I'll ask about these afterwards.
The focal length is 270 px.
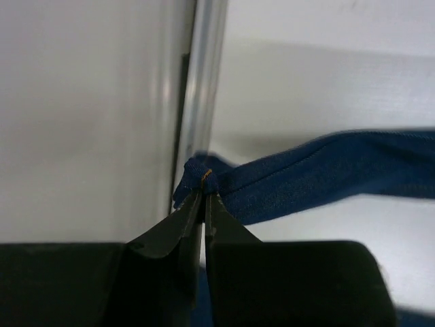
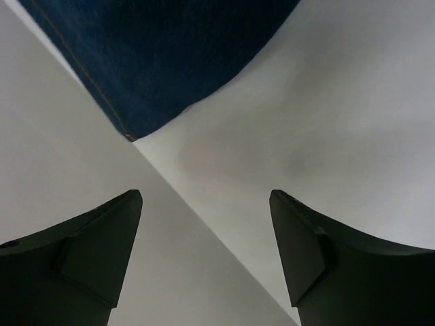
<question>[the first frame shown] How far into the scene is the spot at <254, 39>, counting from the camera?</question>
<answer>The image puts the spot at <254, 39> at a depth of 27.9 cm.</answer>
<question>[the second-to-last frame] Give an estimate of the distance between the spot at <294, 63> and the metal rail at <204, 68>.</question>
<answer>The straight-line distance between the spot at <294, 63> and the metal rail at <204, 68> is 9.9 cm.</answer>
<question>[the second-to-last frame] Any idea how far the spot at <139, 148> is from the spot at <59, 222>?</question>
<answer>Taking depth into account, the spot at <139, 148> and the spot at <59, 222> are 16.9 cm apart.</answer>
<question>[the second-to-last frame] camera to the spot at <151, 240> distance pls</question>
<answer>The estimated depth of the spot at <151, 240> from the camera is 7.9 cm.</answer>
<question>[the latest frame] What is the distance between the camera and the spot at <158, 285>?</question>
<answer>From the lens, the spot at <158, 285> is about 27.2 cm away.</answer>
